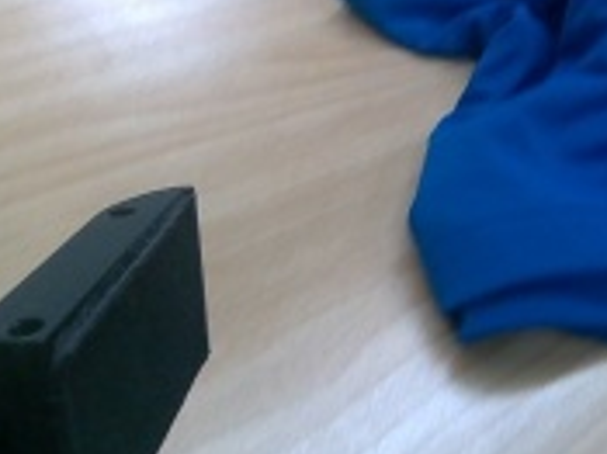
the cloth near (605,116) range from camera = 20.6 cm
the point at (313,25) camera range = 27.3 cm
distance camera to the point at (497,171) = 19.3 cm
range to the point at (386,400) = 19.0 cm
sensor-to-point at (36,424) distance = 6.9 cm
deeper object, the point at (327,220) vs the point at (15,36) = the point at (15,36)
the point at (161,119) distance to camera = 24.6 cm
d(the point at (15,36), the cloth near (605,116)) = 19.7 cm
